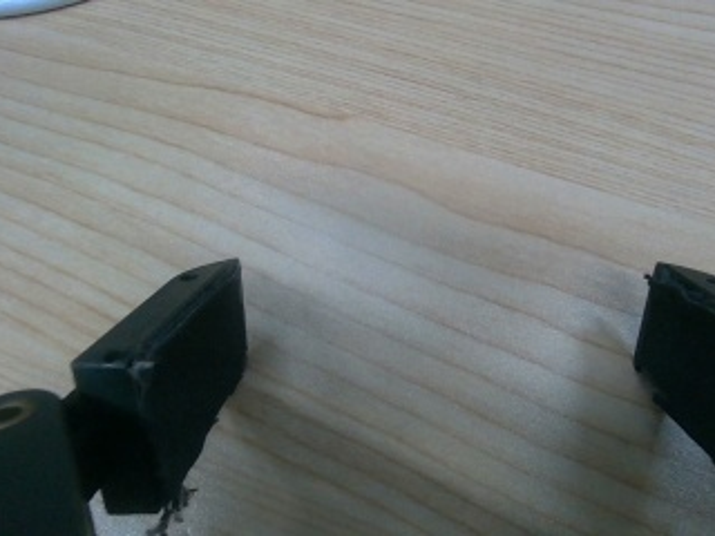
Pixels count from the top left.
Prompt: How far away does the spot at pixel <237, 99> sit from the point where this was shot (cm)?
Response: It's about 17.0 centimetres away.

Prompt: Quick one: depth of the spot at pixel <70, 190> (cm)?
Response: The spot at pixel <70, 190> sits about 16.5 centimetres away.

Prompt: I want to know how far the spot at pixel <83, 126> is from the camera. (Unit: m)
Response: 0.175 metres.

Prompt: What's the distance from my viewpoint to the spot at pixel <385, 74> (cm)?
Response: About 16.6 centimetres.

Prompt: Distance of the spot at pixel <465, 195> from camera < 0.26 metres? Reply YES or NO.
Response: YES.

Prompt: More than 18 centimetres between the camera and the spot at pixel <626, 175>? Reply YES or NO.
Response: NO.

